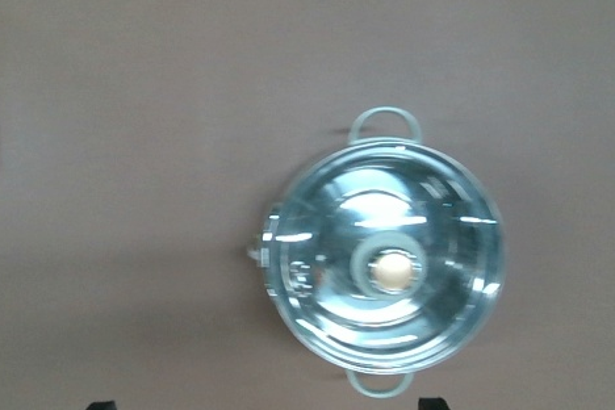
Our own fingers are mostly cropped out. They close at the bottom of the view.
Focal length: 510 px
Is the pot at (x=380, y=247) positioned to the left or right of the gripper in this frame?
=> right
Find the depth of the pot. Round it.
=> 0.48 m
